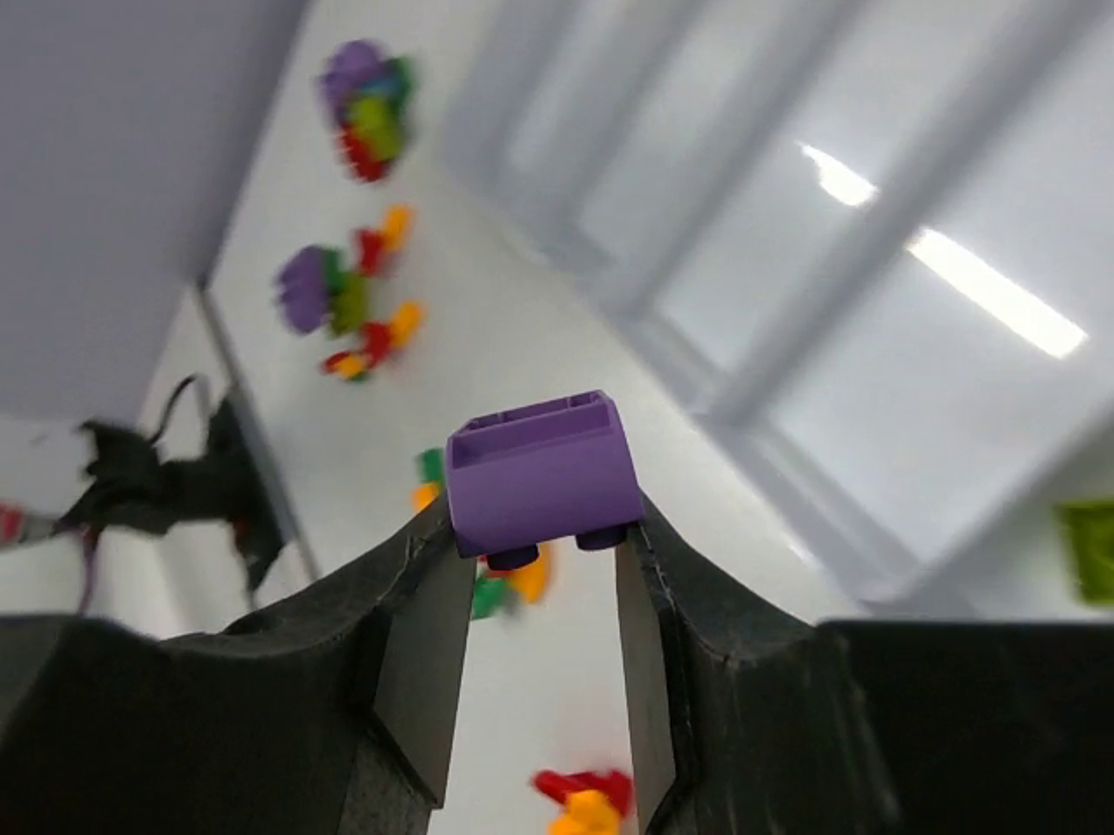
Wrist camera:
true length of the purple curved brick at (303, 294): 0.065 m
